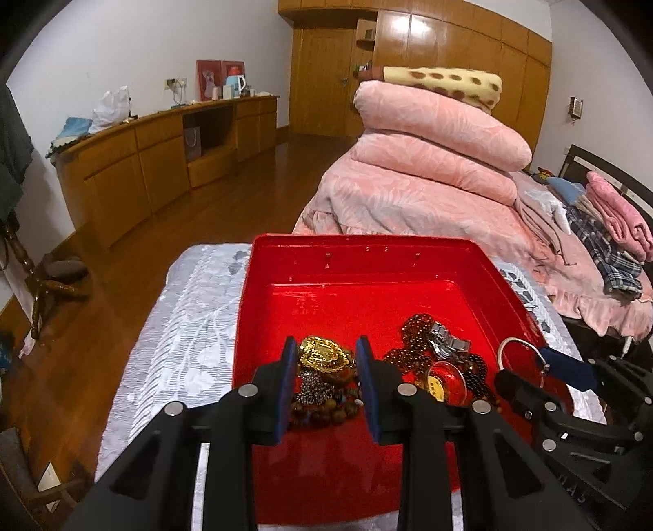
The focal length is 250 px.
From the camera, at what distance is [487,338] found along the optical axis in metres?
0.236

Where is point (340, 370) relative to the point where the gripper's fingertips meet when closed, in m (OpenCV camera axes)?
(0.011, 0.038, 0.060)

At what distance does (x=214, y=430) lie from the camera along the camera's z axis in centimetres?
5.6

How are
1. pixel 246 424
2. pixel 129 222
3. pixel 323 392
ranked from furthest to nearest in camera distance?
pixel 129 222 → pixel 323 392 → pixel 246 424

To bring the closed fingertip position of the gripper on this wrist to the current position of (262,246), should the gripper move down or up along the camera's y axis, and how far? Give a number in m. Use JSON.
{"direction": "up", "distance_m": 0.066}

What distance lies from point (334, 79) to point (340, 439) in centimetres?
383.6

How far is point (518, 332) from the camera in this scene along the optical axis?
19.0cm

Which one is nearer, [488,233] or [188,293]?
[188,293]

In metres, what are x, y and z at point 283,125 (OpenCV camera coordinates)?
(-0.646, -2.268, 3.195)

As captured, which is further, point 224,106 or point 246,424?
point 224,106

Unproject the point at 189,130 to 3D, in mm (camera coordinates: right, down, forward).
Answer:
(-930, -1004, 1300)

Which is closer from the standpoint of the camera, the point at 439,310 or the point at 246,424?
the point at 246,424

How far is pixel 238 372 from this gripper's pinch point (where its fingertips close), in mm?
55

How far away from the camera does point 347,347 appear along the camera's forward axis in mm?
226

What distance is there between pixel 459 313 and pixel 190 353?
29.2cm

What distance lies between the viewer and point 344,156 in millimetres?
864

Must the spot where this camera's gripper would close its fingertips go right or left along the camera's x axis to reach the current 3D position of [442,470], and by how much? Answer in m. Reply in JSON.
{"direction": "right", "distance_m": 0.028}

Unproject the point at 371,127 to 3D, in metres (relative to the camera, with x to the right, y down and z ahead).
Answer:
(0.159, -0.536, 0.764)

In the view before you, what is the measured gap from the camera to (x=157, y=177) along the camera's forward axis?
1.169 meters

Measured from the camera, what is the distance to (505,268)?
13.46 inches

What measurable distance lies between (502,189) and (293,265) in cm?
84.9

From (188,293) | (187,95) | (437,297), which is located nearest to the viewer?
(188,293)

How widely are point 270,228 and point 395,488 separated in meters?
1.286

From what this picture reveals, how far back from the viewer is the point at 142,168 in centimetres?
103.4

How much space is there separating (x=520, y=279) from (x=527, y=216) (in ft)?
1.856

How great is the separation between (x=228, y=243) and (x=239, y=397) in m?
1.218

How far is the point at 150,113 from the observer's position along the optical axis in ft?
3.968
